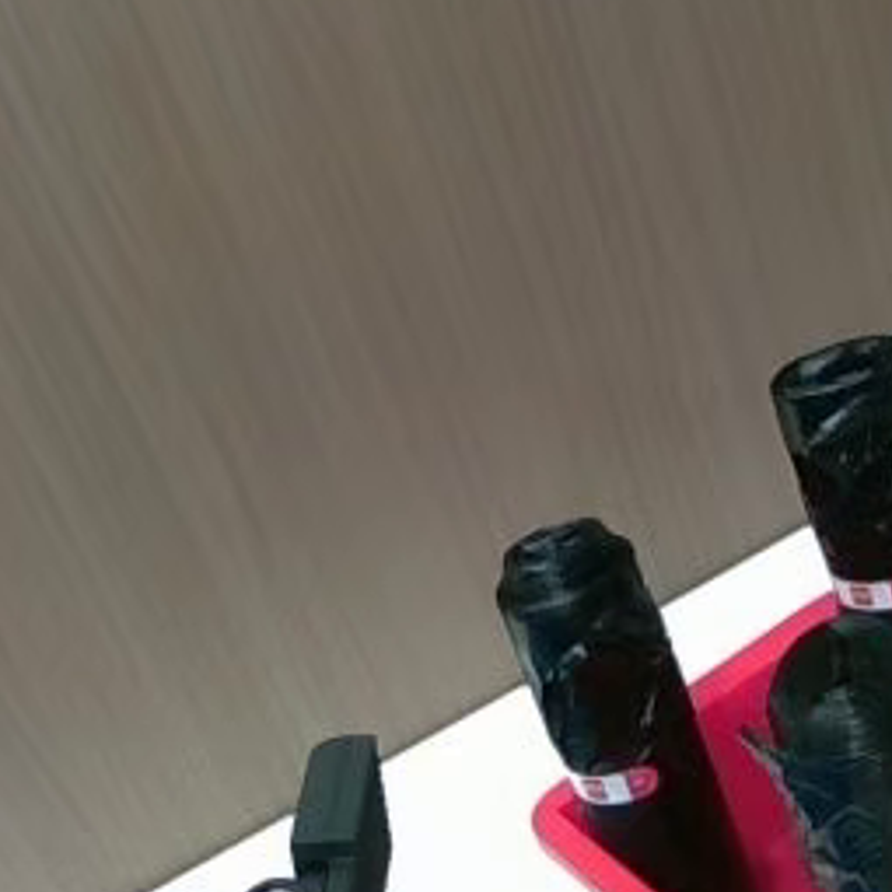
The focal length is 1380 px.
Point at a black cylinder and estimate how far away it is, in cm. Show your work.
Position in the image: (575, 599)
Opposite edges: (576, 779), (696, 732)
Span in pixels = √((696 − 576)² + (779 − 732)²) = 129 px
Physical span ≈ 3.7 cm
Depth = focal length × physical span ÷ span in pixels = 1380 × 3.7 ÷ 129 = 39.6 cm
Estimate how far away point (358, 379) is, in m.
0.567
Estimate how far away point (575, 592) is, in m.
0.379
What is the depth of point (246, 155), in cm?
52.9
